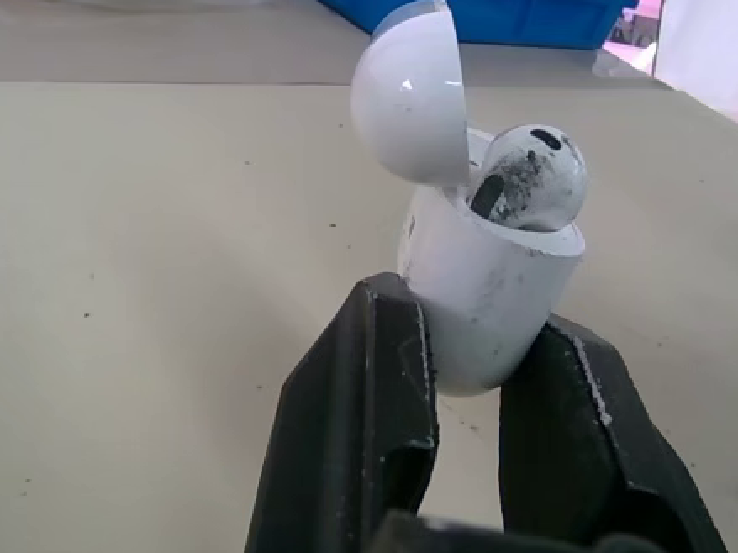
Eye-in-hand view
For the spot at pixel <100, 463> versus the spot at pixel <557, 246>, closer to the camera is the spot at pixel <557, 246>.
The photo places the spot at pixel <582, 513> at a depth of 0.064 m.
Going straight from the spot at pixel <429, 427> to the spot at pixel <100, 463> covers 0.115 m.
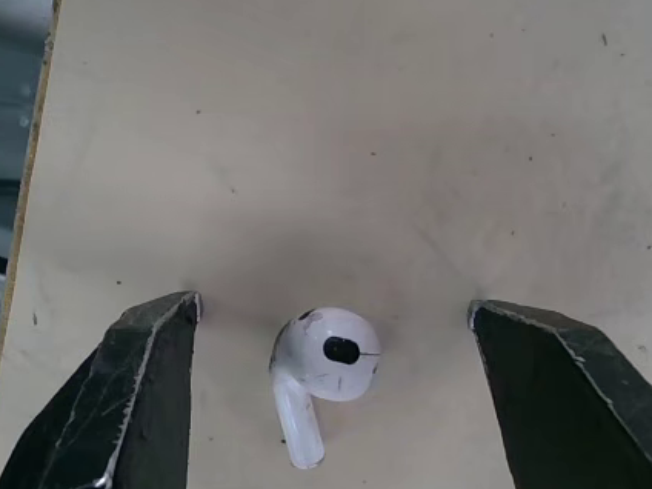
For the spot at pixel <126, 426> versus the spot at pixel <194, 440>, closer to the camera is the spot at pixel <126, 426>.
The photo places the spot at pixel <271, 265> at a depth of 0.102 m.
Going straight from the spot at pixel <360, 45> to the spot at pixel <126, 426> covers 0.065 m.
